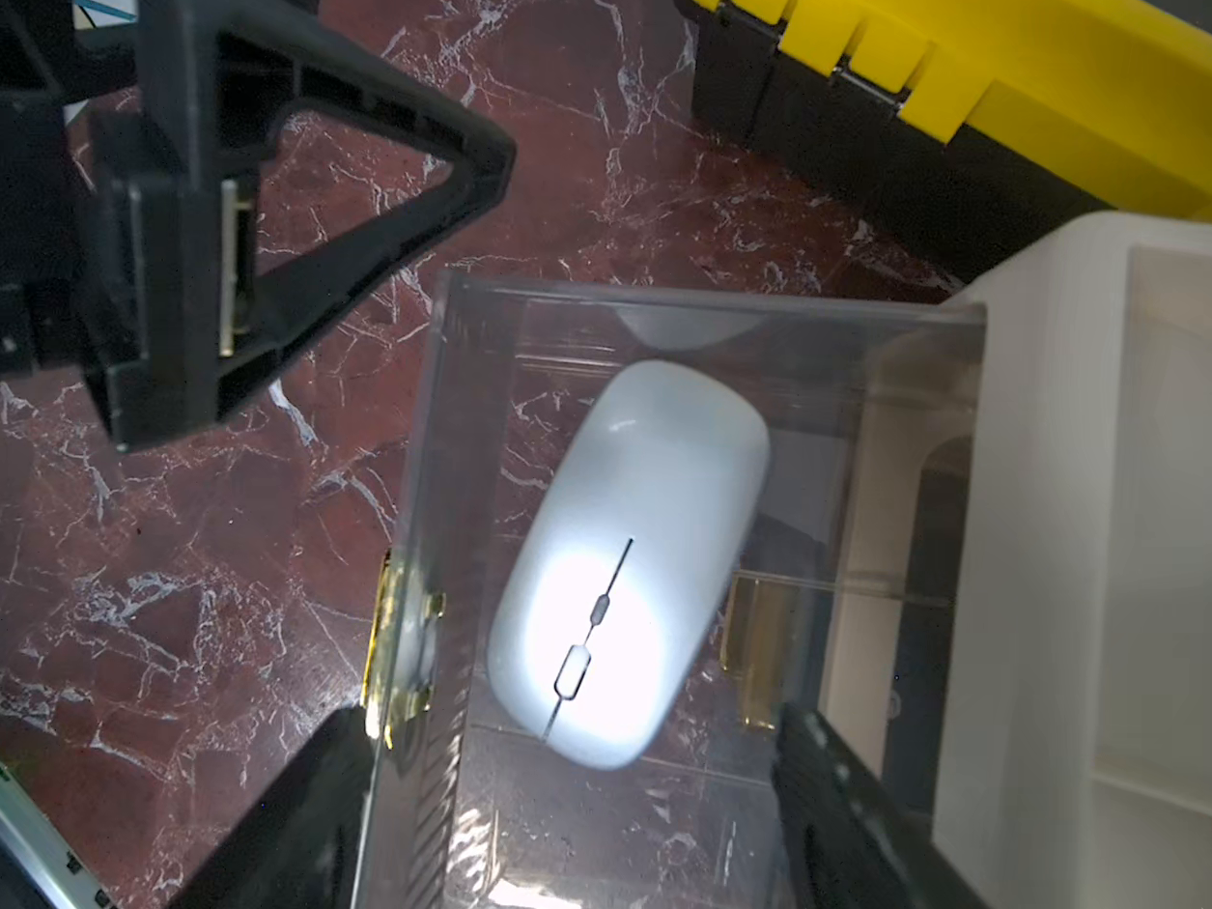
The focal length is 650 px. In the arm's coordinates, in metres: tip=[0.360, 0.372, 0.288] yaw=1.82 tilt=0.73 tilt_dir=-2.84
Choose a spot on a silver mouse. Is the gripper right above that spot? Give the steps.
Silver mouse: at (634, 562)
Where the gripper would land: (588, 655)
Error right in the picture ~ 0.013 m
Error up in the picture ~ 0.023 m
Picture right, in the arm's axes = (cos(yaw), sin(yaw)) = (cos(1.82), sin(1.82)) = (-0.247, 0.969)
Picture up, in the arm's axes = (-sin(yaw), cos(yaw)) = (-0.969, -0.247)
Move = error right * picture right + error up * picture up = 0.013 * (-0.247, 0.969) + 0.023 * (-0.969, -0.247) = (-0.025, 0.007) m
New position = tip + move = (0.360, 0.372) + (-0.025, 0.007) = (0.335, 0.379) m
Length of the move = sqrt((-0.025)**2 + 0.007**2) = 0.026 m
Lined up (within 0.02 m)? 0.026 >= 0.02, so no
